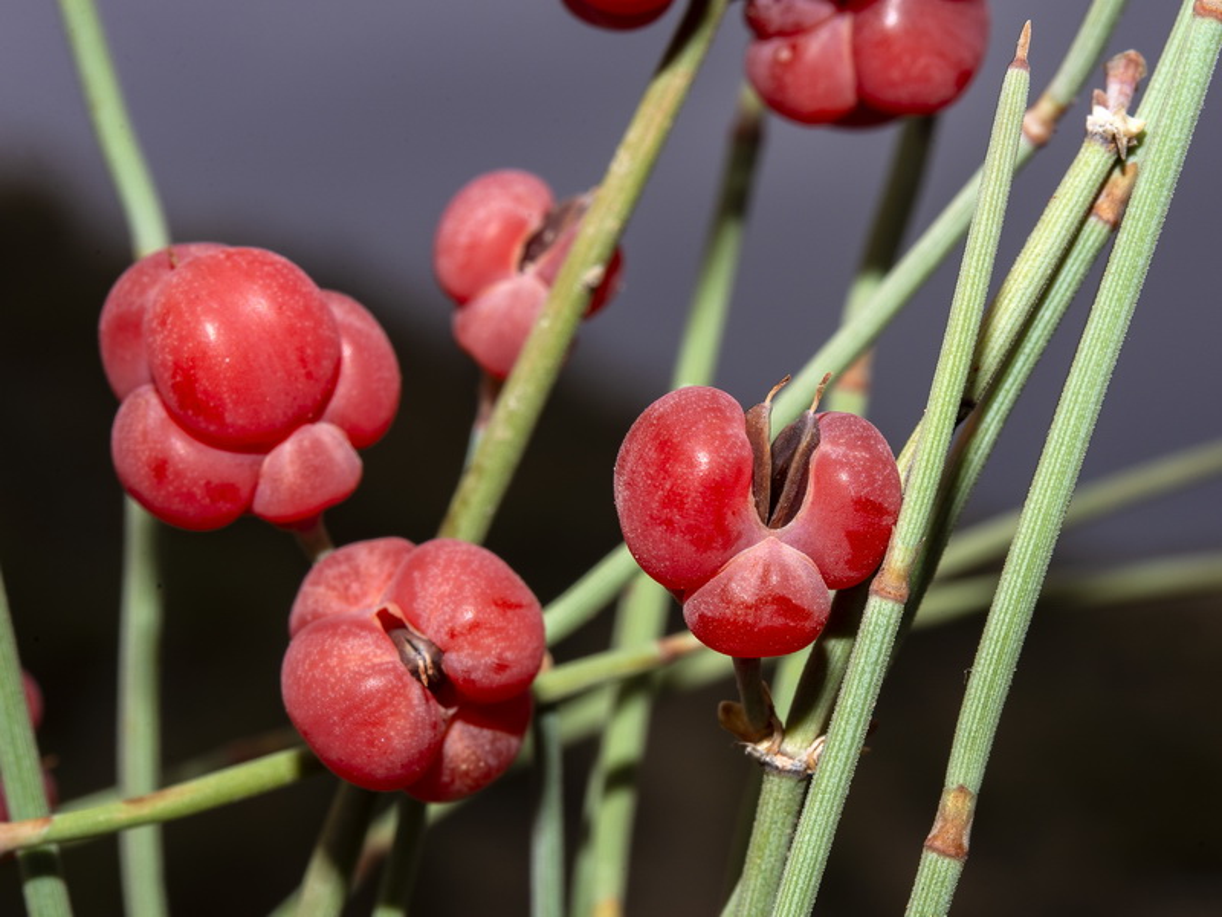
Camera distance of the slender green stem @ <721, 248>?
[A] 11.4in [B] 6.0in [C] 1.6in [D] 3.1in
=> D
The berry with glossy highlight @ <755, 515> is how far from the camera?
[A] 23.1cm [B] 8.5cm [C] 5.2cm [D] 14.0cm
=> C
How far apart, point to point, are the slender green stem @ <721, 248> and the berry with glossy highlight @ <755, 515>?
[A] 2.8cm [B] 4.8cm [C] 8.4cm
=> A
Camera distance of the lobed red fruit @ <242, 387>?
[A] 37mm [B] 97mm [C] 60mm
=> C
